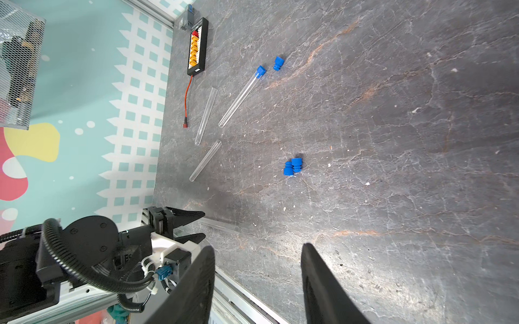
**Question:** How far do I need to slide sideways to line up with the capped tube located at (240, 96)? No need to be exact.
**Answer:** left: 36 mm

**Question:** How far do I need to slide sideways to line up with the loose stopper located at (278, 63)? No need to be exact.
**Answer:** right: 40 mm

**Question:** How far in the gripper's pointing direction does the capped tube located at (240, 96) lie beyond the fingertips? No need to be exact.
**Answer:** 362 mm

**Question:** By how much should the gripper move forward to bring its tips level with the loose stopper located at (278, 63)? No need to be exact.
**Answer:** 312 mm

